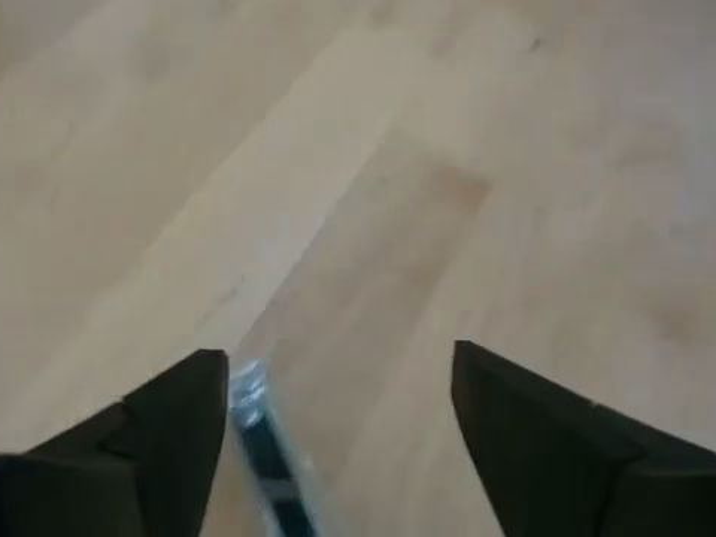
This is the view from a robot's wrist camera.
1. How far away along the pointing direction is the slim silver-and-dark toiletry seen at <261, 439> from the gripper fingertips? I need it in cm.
3.2
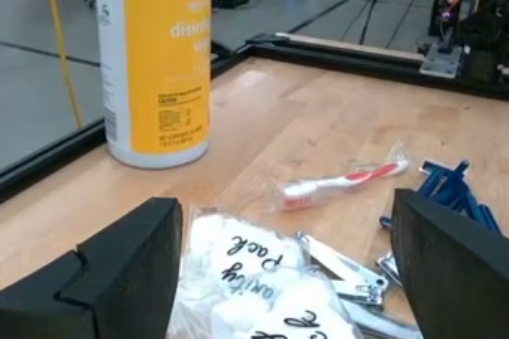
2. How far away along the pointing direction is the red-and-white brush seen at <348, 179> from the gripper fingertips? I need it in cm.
33.1
